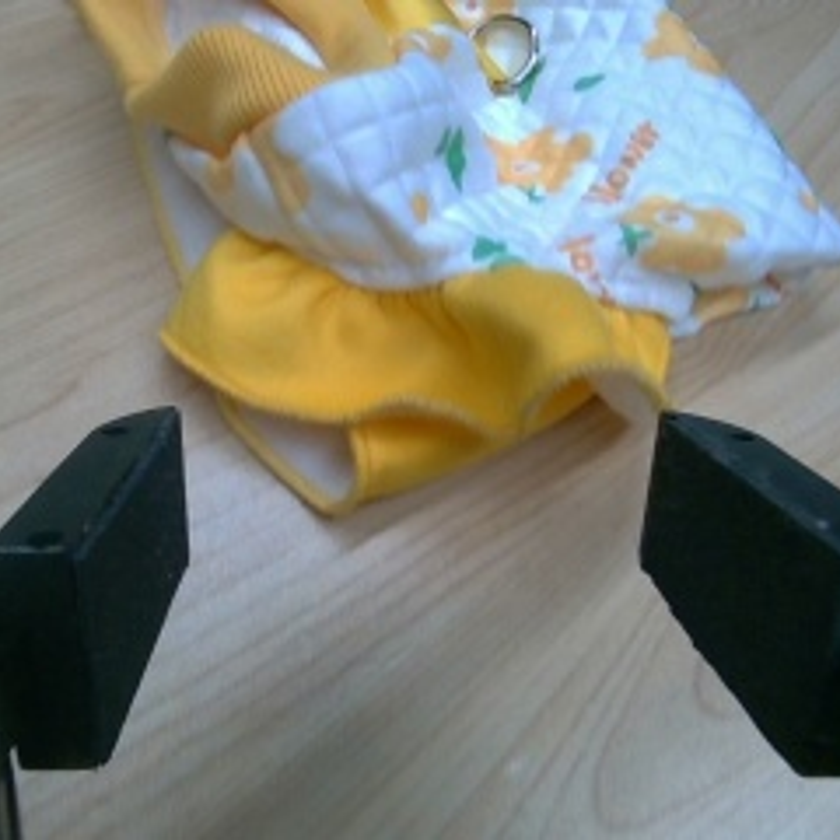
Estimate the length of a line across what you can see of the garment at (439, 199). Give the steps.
True size ≈ 15.0 cm
Edge pixels: (177, 264), (762, 121)
Apparent size = √((762 - 177)² + (264 - 121)²) = 602 px
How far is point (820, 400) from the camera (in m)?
0.181
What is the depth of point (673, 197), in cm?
17.7
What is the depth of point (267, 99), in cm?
14.6
